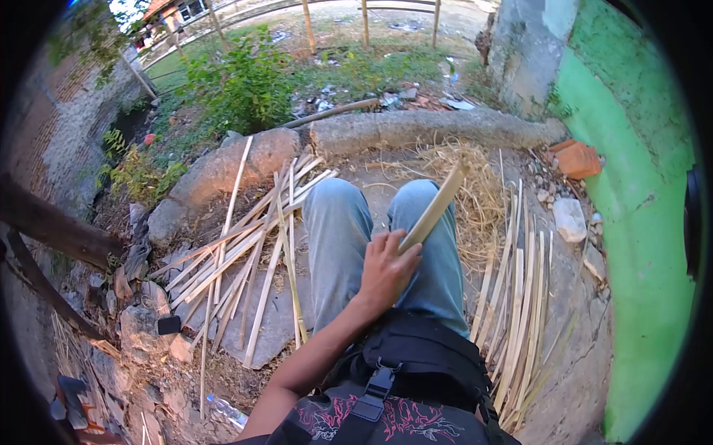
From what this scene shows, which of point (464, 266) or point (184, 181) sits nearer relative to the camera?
point (464, 266)

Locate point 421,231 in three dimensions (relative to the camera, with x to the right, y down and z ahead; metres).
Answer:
(0.120, 0.017, 0.413)

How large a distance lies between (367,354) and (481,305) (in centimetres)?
65.5

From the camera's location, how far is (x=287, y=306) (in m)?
0.795

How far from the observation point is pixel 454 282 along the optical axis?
0.418 meters

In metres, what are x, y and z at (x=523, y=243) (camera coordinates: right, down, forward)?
(0.768, 0.094, 0.852)

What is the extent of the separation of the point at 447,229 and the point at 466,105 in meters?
1.980

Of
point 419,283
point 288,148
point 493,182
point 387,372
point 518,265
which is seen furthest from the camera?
point 288,148

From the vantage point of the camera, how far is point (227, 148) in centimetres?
107.4

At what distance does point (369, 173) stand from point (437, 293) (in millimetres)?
760

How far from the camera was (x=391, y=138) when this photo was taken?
1.114 m

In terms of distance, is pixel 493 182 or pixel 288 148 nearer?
pixel 493 182

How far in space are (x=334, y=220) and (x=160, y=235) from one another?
1040mm

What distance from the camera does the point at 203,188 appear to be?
3.380 ft

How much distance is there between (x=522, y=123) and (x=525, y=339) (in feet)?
4.102

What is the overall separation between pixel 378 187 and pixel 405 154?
9.43 inches

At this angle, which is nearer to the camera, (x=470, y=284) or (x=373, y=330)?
(x=373, y=330)

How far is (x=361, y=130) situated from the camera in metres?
1.093

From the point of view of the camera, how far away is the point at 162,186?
0.972 m

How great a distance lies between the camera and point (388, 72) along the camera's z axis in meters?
1.258

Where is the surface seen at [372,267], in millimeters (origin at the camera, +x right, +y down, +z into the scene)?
(26, 73, 369)

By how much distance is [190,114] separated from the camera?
218.2 centimetres

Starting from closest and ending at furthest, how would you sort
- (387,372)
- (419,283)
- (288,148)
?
(387,372)
(419,283)
(288,148)
